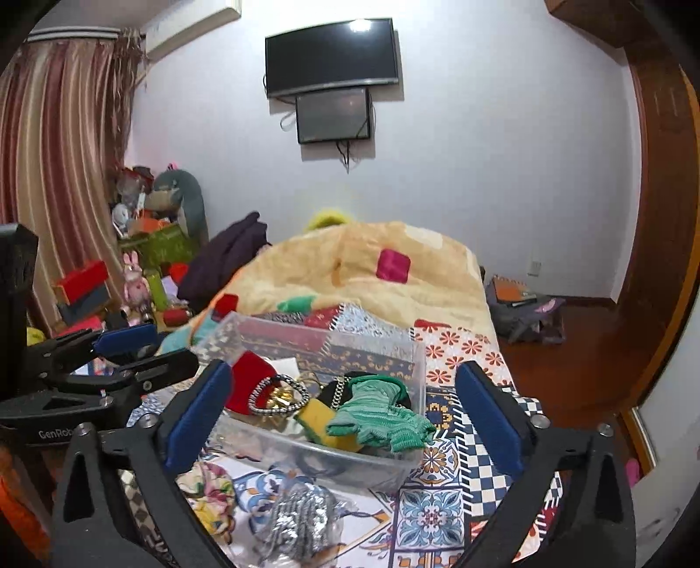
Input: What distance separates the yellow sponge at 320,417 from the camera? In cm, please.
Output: Roughly 21.2 cm.
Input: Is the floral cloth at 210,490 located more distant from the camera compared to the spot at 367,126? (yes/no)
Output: No.
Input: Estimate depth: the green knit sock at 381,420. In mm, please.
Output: 181 mm or so.
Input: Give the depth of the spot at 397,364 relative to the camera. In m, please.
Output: Maybe 0.316 m.
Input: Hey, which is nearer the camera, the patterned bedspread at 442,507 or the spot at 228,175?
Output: The patterned bedspread at 442,507 is the nearer one.
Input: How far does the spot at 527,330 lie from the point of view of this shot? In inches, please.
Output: Roughly 43.7 in from the viewpoint.
